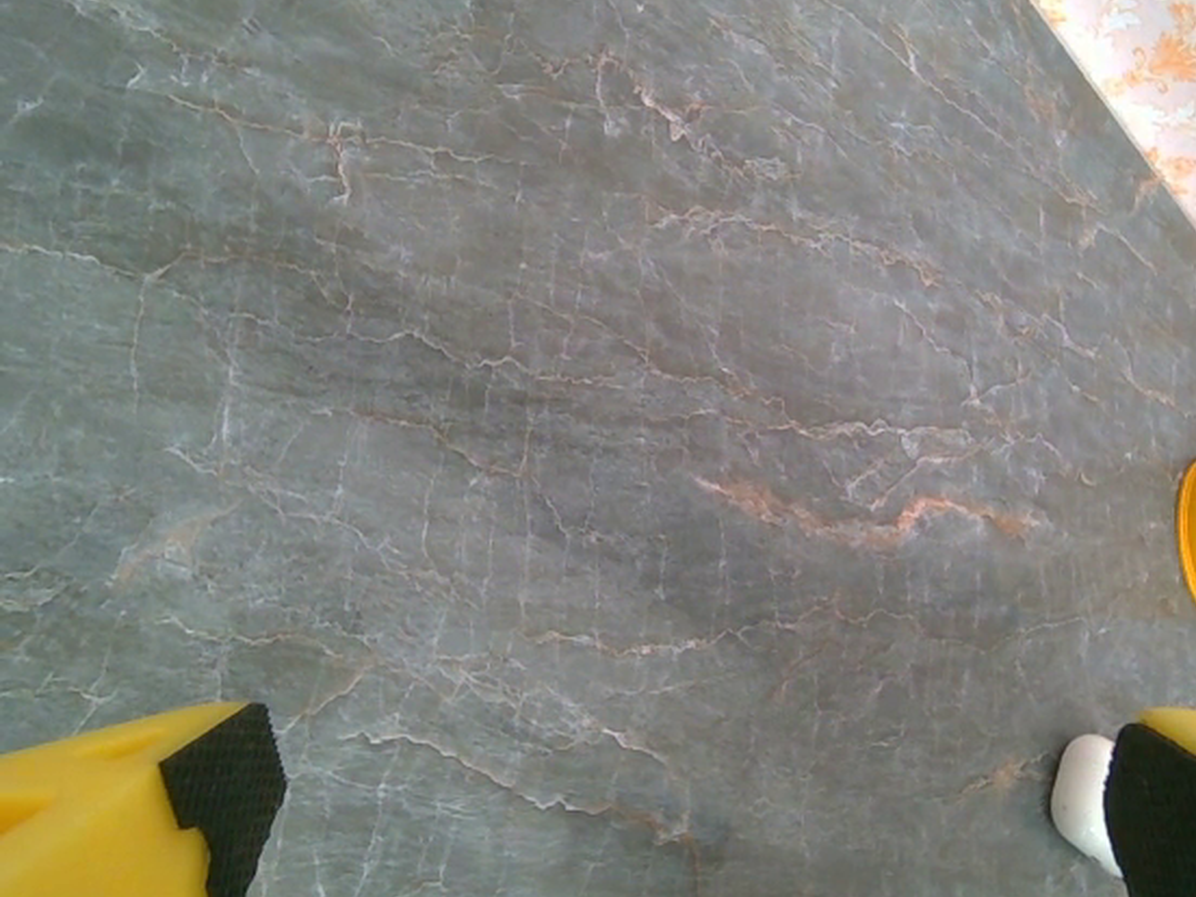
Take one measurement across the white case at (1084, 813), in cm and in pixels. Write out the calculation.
Real span ≈ 4.7 cm
Opposite edges: (1081, 735), (1087, 856)
Apparent span = √((1087 − 1081)² + (856 − 735)²) = 121 px
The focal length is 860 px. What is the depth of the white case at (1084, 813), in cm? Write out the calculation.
Distance = focal length × real span / apparent span = 860 × 4.7 / 121 = 33.4 cm
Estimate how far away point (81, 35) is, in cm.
18.5
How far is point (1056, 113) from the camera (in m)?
0.42
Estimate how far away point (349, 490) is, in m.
0.21
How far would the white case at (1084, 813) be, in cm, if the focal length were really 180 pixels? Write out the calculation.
Distance = focal length × real span / apparent span = 180 × 4.7 / 121 = 7.0 cm
